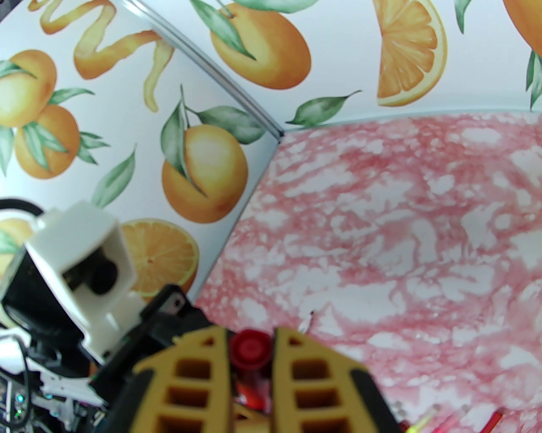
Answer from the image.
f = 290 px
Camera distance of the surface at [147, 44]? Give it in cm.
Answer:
63.5 centimetres, roughly.
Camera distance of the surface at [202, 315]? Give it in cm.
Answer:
17.9 centimetres, roughly.
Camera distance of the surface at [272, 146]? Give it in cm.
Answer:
91.6 centimetres, roughly.
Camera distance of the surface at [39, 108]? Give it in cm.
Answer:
49.0 centimetres, roughly.
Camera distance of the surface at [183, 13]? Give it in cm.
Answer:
57.6 centimetres, roughly.
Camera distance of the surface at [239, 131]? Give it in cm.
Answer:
83.7 centimetres, roughly.
